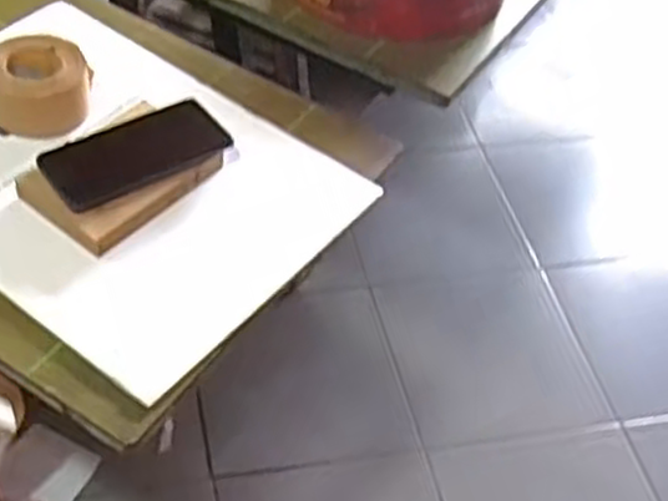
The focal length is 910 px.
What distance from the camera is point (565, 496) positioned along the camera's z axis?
5.902 feet

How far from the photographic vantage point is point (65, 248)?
0.72 metres

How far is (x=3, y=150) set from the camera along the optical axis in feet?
2.61

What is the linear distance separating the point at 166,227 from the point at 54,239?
0.303ft

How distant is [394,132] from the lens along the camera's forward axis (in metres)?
2.24

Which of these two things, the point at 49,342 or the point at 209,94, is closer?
the point at 49,342

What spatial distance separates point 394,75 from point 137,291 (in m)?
0.38

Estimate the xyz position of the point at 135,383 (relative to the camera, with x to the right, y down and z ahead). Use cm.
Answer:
(-14.5, 9.7, 65.0)

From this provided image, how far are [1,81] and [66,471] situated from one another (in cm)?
89.4

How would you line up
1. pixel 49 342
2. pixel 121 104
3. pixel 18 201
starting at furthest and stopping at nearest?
pixel 121 104 → pixel 18 201 → pixel 49 342

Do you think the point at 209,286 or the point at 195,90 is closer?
the point at 209,286

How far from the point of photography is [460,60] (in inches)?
38.77

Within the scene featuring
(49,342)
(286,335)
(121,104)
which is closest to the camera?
(49,342)

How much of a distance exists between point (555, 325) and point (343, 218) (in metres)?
1.27

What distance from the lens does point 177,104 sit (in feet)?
2.72

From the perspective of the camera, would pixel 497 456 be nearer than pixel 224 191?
No

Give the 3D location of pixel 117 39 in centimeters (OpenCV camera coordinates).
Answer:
(-21.7, -21.1, 90.4)

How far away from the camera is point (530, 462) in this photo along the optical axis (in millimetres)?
1835

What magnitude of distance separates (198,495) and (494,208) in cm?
103.3

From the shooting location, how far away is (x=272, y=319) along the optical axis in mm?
1709

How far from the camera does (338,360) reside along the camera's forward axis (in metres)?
1.73

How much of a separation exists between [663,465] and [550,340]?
1.139 ft

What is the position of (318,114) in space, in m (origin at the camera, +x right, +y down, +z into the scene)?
(-0.016, -0.130, 0.874)
